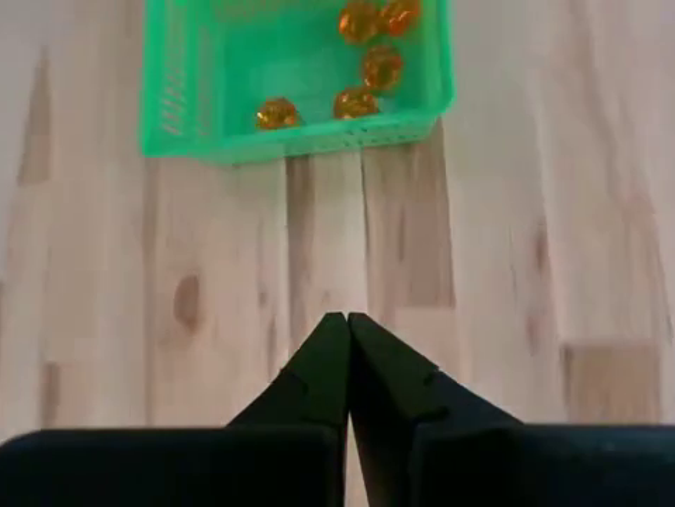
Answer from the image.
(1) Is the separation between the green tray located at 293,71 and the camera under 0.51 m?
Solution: Yes.
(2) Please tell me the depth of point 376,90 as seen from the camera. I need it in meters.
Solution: 0.244
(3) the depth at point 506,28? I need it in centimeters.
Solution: 23.6
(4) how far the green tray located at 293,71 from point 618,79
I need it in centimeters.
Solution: 16.5
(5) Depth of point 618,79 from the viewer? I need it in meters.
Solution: 0.220
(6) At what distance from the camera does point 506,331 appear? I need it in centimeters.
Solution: 22.0
